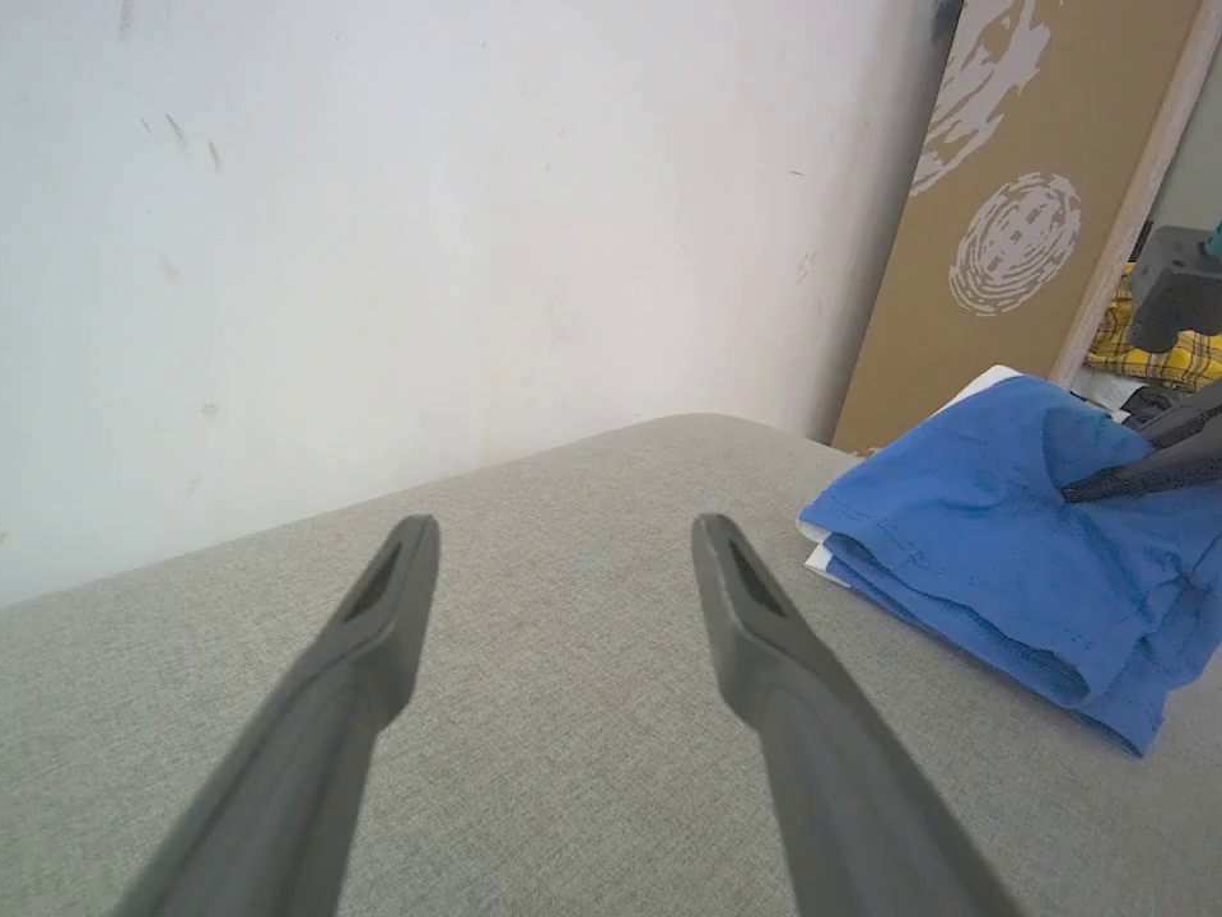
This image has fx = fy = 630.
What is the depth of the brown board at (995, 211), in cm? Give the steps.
Actual span ≈ 24.8 cm
Edge pixels: (913, 181), (1105, 251)
Span in pixels = √((1105 - 913)² + (251 - 181)²) = 204 px
Depth = focal length × actual span / span in pixels = 630 × 24.8 / 204 = 76.6 cm
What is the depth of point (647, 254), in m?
0.647
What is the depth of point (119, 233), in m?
0.347
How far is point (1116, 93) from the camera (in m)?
0.670
